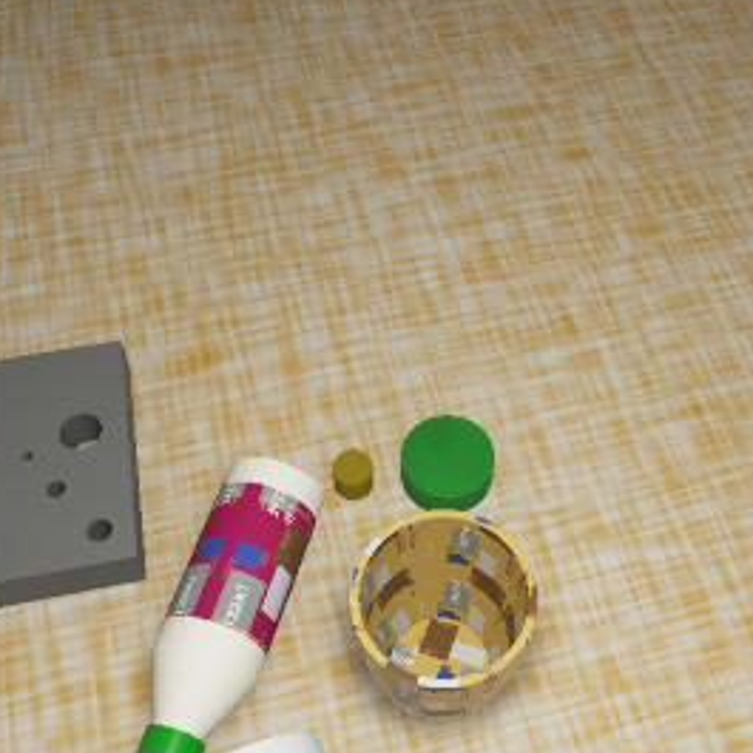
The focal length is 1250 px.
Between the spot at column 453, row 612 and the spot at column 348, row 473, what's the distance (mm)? around 96 mm
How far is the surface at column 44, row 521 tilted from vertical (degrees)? around 90°
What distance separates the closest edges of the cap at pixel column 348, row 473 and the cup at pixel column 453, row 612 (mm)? around 71 mm
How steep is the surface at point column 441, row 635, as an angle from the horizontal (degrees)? around 1°
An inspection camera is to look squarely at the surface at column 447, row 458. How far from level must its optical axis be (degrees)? around 90°
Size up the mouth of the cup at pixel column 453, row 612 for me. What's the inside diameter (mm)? around 78 mm
